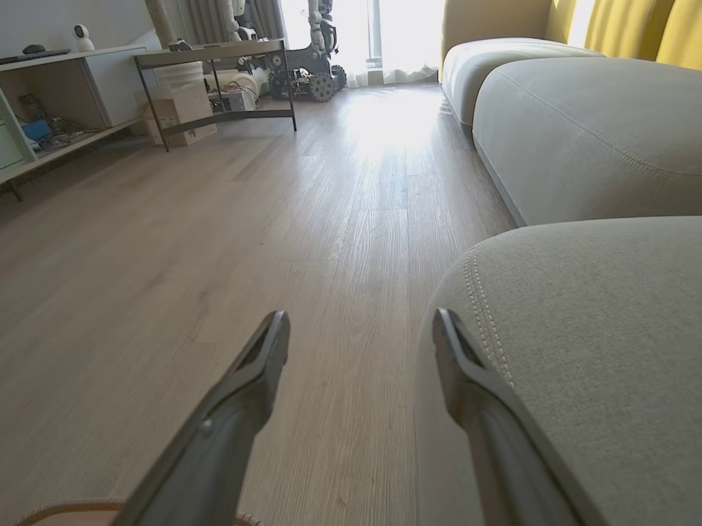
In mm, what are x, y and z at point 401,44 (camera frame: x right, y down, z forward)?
(453, -1971, 3264)

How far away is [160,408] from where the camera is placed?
63.0cm

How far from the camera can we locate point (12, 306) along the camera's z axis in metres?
0.936

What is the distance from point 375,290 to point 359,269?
3.85 inches

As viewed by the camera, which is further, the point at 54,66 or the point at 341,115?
the point at 341,115

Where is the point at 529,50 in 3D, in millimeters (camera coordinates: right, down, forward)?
(702, -835, 1403)

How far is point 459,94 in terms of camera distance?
164.2cm

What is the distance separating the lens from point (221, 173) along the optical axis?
5.427 ft

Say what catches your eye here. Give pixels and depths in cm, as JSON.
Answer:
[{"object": "seat", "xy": [659, 364], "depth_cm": 19.9}, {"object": "metal table", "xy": [219, 52], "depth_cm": 177.0}]

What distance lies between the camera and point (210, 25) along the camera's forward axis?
3005 mm

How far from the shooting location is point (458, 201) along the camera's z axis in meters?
1.196

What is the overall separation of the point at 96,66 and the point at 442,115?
1.826 m

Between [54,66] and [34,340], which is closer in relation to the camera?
[34,340]

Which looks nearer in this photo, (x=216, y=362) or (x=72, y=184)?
(x=216, y=362)

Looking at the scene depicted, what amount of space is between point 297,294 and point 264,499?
44.1 centimetres

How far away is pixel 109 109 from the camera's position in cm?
181.9

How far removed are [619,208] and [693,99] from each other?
0.288 metres

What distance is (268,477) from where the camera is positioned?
0.515 meters
